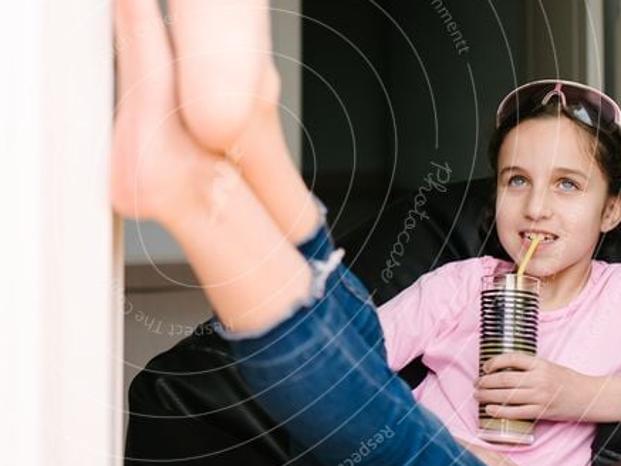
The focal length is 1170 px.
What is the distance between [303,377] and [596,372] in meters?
0.45

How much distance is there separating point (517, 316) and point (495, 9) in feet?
5.49

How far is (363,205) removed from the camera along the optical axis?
3601 mm

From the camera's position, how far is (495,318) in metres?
1.17

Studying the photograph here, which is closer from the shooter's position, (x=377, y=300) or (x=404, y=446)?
(x=404, y=446)

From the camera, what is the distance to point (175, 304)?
244 centimetres

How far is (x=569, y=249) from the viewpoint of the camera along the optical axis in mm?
1290

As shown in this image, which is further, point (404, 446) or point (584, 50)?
point (584, 50)

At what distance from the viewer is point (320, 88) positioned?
4.07 m

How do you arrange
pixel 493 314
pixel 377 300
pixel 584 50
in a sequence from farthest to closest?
pixel 584 50
pixel 377 300
pixel 493 314

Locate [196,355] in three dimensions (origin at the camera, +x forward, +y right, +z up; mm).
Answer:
(1231, -120, -130)

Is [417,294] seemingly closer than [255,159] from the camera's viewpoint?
No

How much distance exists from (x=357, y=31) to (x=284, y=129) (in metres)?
1.14

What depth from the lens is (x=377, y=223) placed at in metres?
1.43

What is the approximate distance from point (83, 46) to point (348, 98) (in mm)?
3804

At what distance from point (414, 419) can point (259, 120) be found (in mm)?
312

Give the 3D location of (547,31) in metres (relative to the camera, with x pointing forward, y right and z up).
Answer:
(2.54, 0.51, 0.43)

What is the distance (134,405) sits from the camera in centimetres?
124

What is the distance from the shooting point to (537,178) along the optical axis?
4.23ft

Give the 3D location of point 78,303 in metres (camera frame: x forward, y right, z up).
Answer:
(0.68, -0.14, -0.04)

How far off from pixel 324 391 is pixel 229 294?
0.13 metres

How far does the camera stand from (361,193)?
12.9ft

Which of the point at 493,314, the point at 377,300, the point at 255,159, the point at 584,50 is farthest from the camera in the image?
the point at 584,50
